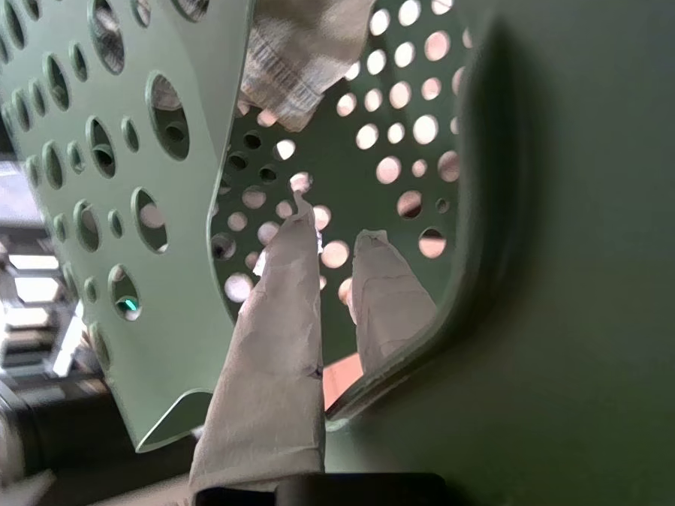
is the spot at (x=6, y=385) closer than 19cm to the camera
Yes or no?
no
How much distance separates the camera from the spot at (x=122, y=450)?
around 43.7cm
What's the 3D distance the spot at (x=45, y=447) to the spot at (x=72, y=387)?
around 7.8cm
Report the depth value at the spot at (x=72, y=387).
around 46.9cm
